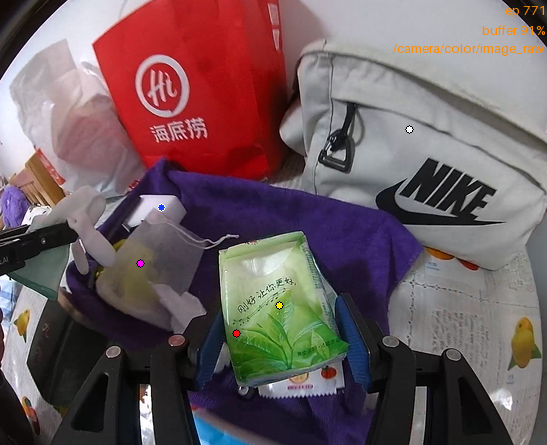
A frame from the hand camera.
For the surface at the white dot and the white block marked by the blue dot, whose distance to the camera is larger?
Looking at the surface at the white dot and the white block marked by the blue dot, the one further back is the white block marked by the blue dot.
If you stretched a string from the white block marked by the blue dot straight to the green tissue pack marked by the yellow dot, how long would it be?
distance from the white block marked by the blue dot to the green tissue pack marked by the yellow dot is roughly 19.4 centimetres
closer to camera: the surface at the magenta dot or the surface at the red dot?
Comparing the surface at the magenta dot and the surface at the red dot, the smaller distance from the camera belongs to the surface at the red dot.
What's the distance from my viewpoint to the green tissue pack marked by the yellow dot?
The range from the camera to the green tissue pack marked by the yellow dot is 9.4 centimetres.
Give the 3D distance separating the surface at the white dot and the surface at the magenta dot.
The direct distance between the surface at the white dot and the surface at the magenta dot works out to 26.6 centimetres.
